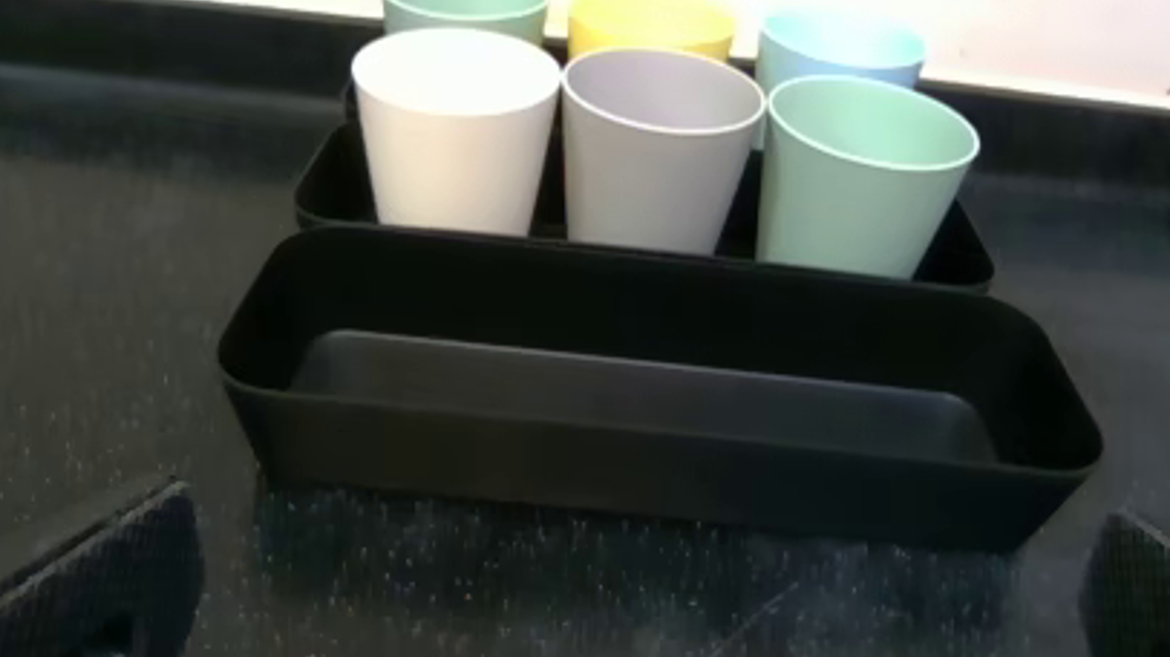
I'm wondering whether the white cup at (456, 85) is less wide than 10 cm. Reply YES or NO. YES
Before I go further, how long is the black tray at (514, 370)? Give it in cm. roughly 27 cm
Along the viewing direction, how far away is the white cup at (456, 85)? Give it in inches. roughly 14 in
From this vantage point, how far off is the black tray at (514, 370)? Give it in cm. roughly 34 cm
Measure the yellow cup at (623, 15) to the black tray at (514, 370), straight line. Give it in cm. roughly 20 cm
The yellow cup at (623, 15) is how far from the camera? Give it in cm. roughly 46 cm
